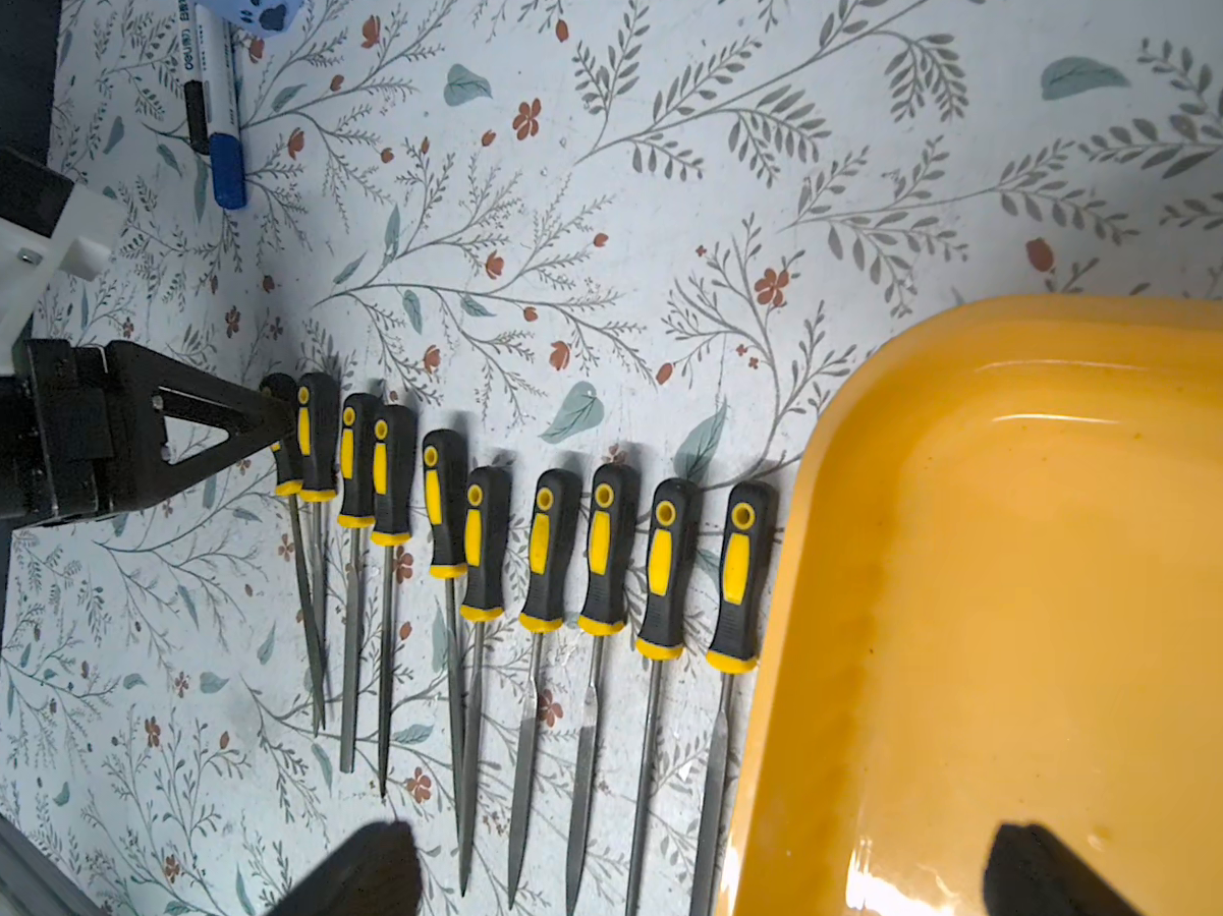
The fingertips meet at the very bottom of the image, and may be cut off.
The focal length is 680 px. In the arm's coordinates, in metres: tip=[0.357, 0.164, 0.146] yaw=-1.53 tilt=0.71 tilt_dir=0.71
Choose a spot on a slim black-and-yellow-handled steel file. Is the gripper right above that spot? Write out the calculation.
Slim black-and-yellow-handled steel file: at (558, 488)
Spot straight below the gripper: (914, 676)
Error right in the picture ≈ -0.136 m
Error up in the picture ≈ 0.057 m
Picture right, in the arm's axes = (cos(yaw), sin(yaw)) = (cos(-1.53), sin(-1.53)) = (0.041, -0.999)
Picture up, in the arm's axes = (-sin(yaw), cos(yaw)) = (0.999, 0.041)
Move = error right * picture right + error up * picture up = -0.136 * (0.041, -0.999) + 0.057 * (0.999, 0.041) = (0.051, 0.138) m
Goal = tip + move = (0.357, 0.164) + (0.051, 0.138) = (0.408, 0.302) m
Length of the move = sqrt(0.051^2 + 0.138^2) = 0.147 m
Lined up (within 0.02 m)? 0.147 >= 0.02, so no
